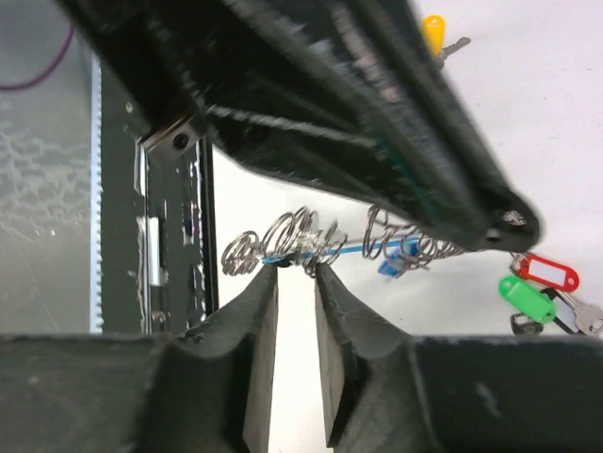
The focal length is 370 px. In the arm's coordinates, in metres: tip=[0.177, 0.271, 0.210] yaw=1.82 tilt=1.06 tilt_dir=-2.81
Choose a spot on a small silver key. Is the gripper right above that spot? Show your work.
Small silver key: pixel (589, 315)
Spot straight below the gripper: (331, 281)
Error right in the image ≈ 0.215 m
Error up in the image ≈ -0.031 m
Image right, in the arm's axes = (cos(yaw), sin(yaw)) = (cos(1.82), sin(1.82)) = (-0.247, 0.969)
Image up, in the arm's axes = (-sin(yaw), cos(yaw)) = (-0.969, -0.247)
Move = error right · image right + error up · image up = 0.215 · (-0.247, 0.969) + (-0.031) · (-0.969, -0.247) = (-0.023, 0.216) m
Target = tip + move = (0.177, 0.271) + (-0.023, 0.216) = (0.154, 0.487) m
Length of the move = √((-0.023)² + 0.216²) = 0.217 m
Lined up (within 0.02 m)? 0.217 ≥ 0.02, so no
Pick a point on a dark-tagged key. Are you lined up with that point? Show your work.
Dark-tagged key: pixel (522, 326)
Spot straight below the gripper: (331, 281)
Error right in the image ≈ 0.163 m
Error up in the image ≈ -0.039 m
Image right, in the arm's axes = (cos(yaw), sin(yaw)) = (cos(1.82), sin(1.82)) = (-0.247, 0.969)
Image up, in the arm's axes = (-sin(yaw), cos(yaw)) = (-0.969, -0.247)
Move = error right · image right + error up · image up = 0.163 · (-0.247, 0.969) + (-0.039) · (-0.969, -0.247) = (-0.002, 0.168) m
Target = tip + move = (0.177, 0.271) + (-0.002, 0.168) = (0.175, 0.439) m
Length of the move = √((-0.002)² + 0.168²) = 0.168 m
Lined up (within 0.02 m)? 0.168 ≥ 0.02, so no
